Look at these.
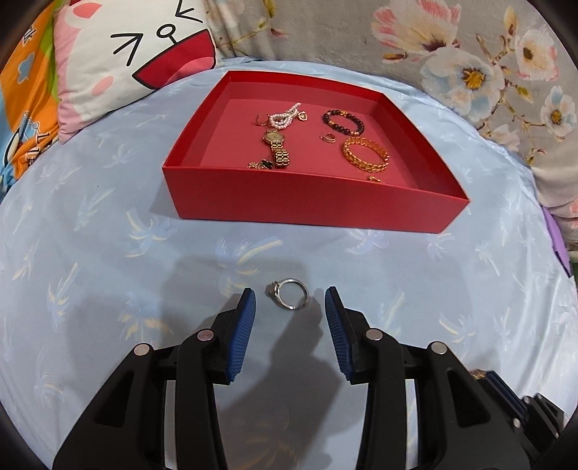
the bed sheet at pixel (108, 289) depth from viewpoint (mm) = 113
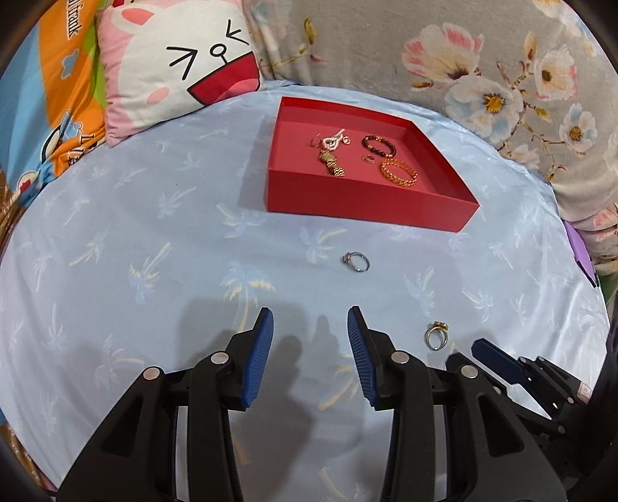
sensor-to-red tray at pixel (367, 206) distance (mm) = 227
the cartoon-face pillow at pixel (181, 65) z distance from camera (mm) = 279
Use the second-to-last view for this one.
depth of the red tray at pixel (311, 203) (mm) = 146
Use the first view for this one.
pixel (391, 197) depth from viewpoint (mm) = 142
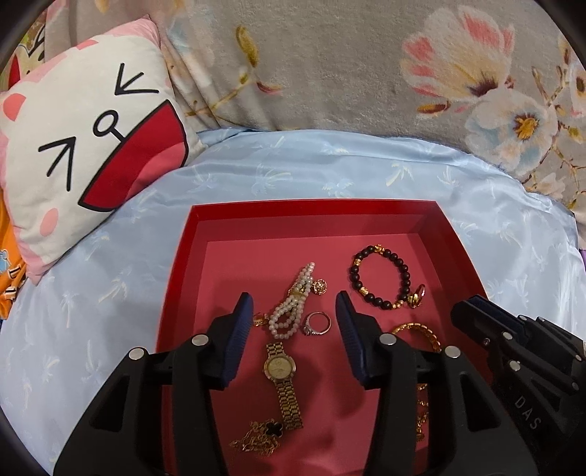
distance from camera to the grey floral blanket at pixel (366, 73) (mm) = 244
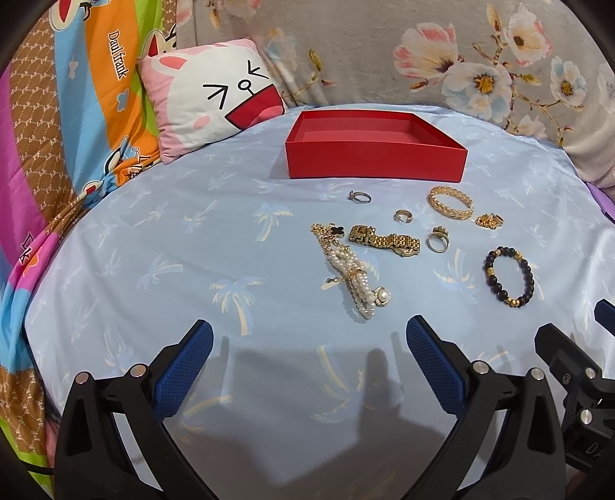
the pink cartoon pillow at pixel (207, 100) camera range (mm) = 425
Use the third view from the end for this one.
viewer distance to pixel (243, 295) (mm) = 172
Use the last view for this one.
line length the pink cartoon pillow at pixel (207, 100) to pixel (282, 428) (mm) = 583
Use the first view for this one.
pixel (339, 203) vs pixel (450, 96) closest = pixel (339, 203)
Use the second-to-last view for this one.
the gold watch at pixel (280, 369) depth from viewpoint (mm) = 139
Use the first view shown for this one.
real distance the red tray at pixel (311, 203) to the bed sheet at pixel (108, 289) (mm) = 155
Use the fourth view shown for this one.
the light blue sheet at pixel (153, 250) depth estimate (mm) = 212
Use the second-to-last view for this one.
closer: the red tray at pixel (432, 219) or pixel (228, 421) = pixel (228, 421)
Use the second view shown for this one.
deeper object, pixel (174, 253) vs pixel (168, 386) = pixel (174, 253)
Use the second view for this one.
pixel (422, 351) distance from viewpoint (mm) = 164
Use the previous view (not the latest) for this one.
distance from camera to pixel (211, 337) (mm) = 79
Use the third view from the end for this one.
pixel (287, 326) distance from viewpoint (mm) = 164
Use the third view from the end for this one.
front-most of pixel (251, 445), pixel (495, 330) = pixel (251, 445)
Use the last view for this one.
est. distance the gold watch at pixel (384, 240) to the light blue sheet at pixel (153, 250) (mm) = 228
